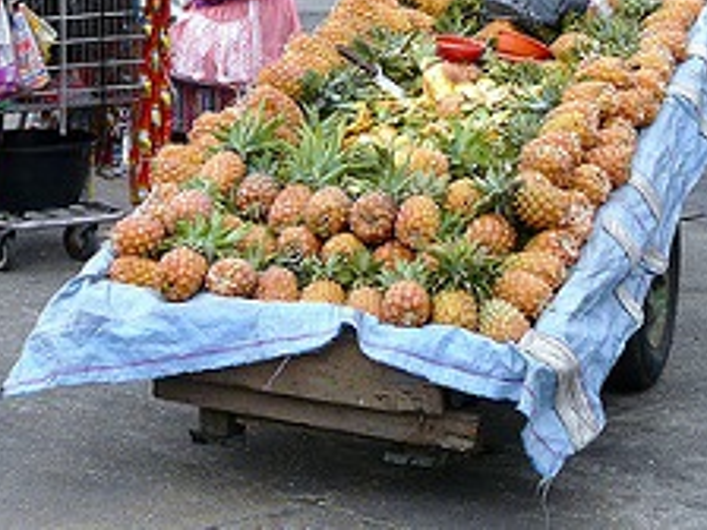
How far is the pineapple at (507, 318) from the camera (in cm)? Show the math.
Endpoints: (477, 324), (531, 324)
True span ~ 13.1 cm
Span in pixels = 531 - 477 = 54 px
Focal length ~ 2360 px
Distance from the camera = focal length * true span / span in pixels = 2360 * 13.1 / 54 = 572.5 cm
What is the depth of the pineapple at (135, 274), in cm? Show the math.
Endpoints: (108, 268), (156, 274)
True span ~ 12.4 cm
Span in pixels = sqrt((156 - 108)**2 + (274 - 268)**2) = 48 px
Distance from the camera = focal length * true span / span in pixels = 2360 * 12.4 / 48 = 609.7 cm
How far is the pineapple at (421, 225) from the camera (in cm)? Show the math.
Endpoints: (417, 195), (417, 249)
True span ~ 13.9 cm
Span in pixels = 249 - 195 = 54 px
Distance from the camera = focal length * true span / span in pixels = 2360 * 13.9 / 54 = 607.5 cm
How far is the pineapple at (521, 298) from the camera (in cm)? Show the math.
Endpoints: (501, 274), (548, 304)
True span ~ 14.0 cm
Span in pixels = sqrt((548 - 501)**2 + (304 - 274)**2) = 56 px
Distance from the camera = focal length * true span / span in pixels = 2360 * 14.0 / 56 = 590.0 cm
